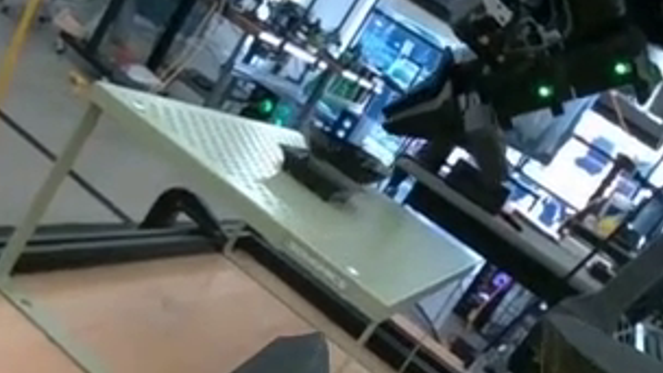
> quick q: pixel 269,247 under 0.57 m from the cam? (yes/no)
no
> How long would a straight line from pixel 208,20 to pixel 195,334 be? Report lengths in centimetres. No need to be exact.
445 cm
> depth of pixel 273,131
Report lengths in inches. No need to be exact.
26 in
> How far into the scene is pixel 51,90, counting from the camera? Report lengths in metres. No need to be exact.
3.88 m
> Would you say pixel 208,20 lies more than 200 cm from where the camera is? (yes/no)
yes
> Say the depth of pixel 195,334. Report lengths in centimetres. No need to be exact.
56 cm
